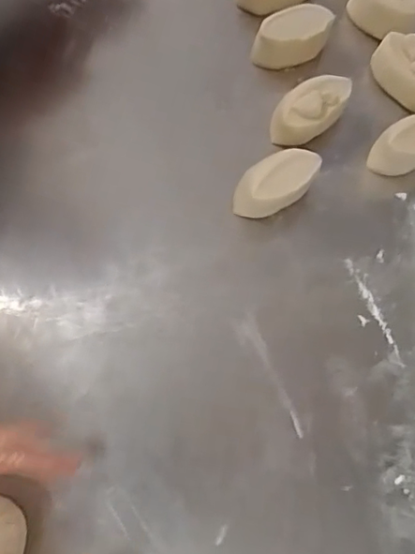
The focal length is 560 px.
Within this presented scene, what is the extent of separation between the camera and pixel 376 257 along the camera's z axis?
411mm

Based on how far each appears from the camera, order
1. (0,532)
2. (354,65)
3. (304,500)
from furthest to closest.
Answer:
1. (354,65)
2. (304,500)
3. (0,532)

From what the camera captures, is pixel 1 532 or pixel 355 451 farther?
pixel 355 451

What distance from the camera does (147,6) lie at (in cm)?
50.8

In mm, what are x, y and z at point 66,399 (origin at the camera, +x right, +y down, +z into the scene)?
(-95, 83, 379)

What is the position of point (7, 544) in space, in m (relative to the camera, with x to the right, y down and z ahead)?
(-0.112, 0.149, 0.318)

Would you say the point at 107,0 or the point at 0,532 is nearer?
the point at 0,532

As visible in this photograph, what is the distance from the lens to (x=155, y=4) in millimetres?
503

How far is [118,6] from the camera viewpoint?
512mm

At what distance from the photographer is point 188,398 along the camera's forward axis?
381 millimetres

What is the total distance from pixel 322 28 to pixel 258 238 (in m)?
0.18

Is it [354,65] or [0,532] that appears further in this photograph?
[354,65]

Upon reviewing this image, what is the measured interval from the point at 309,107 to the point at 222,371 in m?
0.20

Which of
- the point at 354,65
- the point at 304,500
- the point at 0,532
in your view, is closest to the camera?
the point at 0,532

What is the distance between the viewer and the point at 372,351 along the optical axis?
0.39 meters

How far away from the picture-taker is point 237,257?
0.41 metres

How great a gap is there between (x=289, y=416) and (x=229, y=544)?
86mm

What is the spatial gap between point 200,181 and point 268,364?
147 millimetres

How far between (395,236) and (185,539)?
0.26 metres

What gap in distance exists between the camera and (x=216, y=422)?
377 mm

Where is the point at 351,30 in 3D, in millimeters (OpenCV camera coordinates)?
(128, -218, 483)

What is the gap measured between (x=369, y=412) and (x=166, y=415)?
137 millimetres

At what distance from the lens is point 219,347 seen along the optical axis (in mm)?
389
